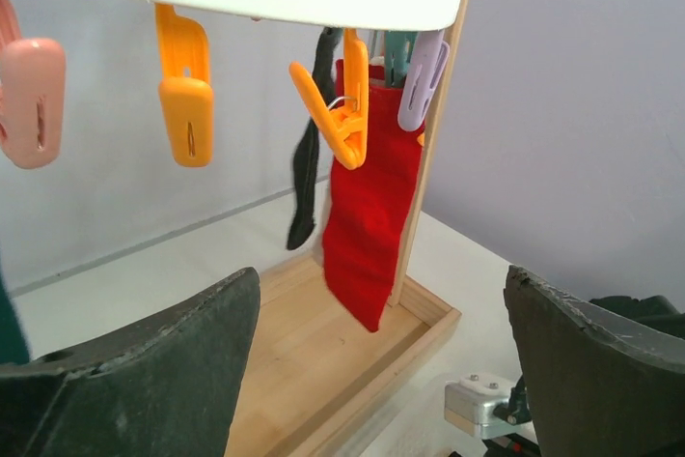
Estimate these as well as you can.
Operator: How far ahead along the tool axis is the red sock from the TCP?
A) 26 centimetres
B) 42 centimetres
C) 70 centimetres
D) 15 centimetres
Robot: D
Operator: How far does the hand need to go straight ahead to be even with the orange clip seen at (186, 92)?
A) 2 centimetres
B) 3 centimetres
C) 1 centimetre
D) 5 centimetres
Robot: D
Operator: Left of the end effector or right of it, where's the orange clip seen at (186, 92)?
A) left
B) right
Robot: A
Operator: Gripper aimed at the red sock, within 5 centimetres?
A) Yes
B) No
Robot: B
